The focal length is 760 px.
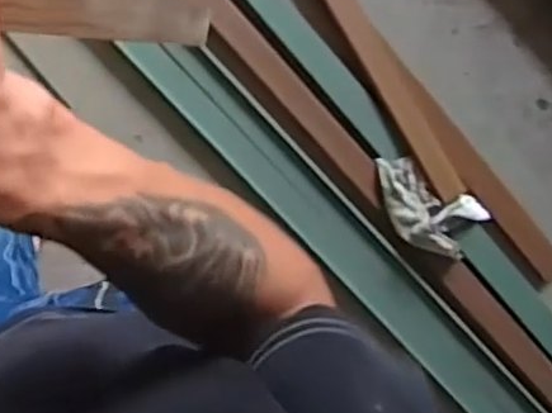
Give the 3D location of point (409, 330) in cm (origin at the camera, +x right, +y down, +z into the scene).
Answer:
(24.9, 23.0, 148.7)

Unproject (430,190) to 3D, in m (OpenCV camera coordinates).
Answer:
(0.285, -0.031, 1.438)

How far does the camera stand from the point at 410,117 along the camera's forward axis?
4.604 feet

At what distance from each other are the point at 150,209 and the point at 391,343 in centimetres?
117.7

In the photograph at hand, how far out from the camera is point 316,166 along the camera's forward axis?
141.9 cm

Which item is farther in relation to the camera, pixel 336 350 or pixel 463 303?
pixel 463 303

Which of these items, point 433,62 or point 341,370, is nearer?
point 341,370

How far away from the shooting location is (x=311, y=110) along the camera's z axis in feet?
4.59

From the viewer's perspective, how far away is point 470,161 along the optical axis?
55.94 inches

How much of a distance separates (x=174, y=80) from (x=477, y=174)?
0.58 m

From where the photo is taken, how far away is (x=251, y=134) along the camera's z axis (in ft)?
4.62

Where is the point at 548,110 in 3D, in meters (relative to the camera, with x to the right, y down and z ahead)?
(0.515, -0.184, 1.473)

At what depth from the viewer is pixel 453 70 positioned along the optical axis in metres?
1.48

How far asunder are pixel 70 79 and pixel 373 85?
1.830 feet

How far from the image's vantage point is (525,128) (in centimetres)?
152.5

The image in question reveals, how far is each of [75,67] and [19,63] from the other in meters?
0.10

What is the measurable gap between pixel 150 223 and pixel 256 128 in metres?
1.07

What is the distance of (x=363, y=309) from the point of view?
4.818 ft

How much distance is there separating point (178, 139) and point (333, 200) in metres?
0.31

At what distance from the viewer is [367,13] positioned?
1.43m

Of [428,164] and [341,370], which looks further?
[428,164]
